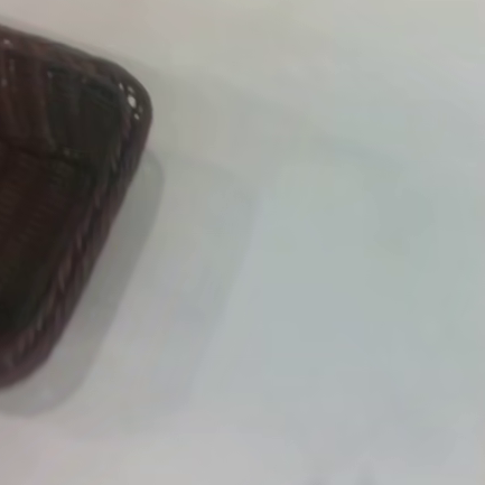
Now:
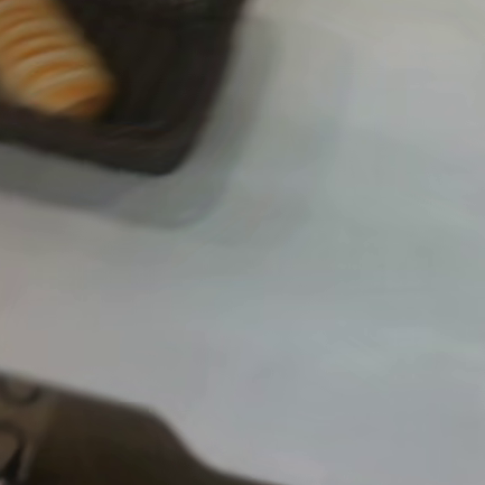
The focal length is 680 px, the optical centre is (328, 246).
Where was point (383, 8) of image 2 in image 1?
[292, 146]
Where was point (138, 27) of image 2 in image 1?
[5, 149]
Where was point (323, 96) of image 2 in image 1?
[217, 251]
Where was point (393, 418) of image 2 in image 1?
out of view
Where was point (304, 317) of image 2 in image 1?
out of view
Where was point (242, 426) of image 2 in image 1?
out of view
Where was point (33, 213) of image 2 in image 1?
out of view
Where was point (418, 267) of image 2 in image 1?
[302, 471]
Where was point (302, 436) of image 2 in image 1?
out of view
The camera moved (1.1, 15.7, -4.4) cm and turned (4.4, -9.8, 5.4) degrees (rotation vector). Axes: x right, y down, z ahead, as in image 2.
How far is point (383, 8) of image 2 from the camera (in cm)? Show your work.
Match in image 1: (292, 146)
Lens distortion: small
Without the rotation = (292, 146) rotated by (-4.4, 9.8, -5.4) degrees = (402, 197)
Parallax in y = 197 - 8 = 189 px
Pixels from centre = 197 - 246 = -49 px
Depth = (focal length · move down - pixels from centre · move ahead) / parallax = (680 · 15.7 - (-49) · (-4.4)) / 189 = (10676 - 215.6) / 189 = 10460.4 / 189 = 55.3 cm
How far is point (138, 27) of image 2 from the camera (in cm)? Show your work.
Match in image 1: (5, 149)
Lens distortion: small
Without the rotation = (5, 149) rotated by (-4.4, 9.8, -5.4) degrees = (135, 230)
Parallax in y = 230 - 27 = 203 px
Pixels from centre = 230 - 246 = -16 px
Depth = (focal length · move down - pixels from centre · move ahead) / parallax = (680 · 15.7 - (-16) · (-4.4)) / 203 = (10676 - 70.4) / 203 = 10605.6 / 203 = 52.2 cm
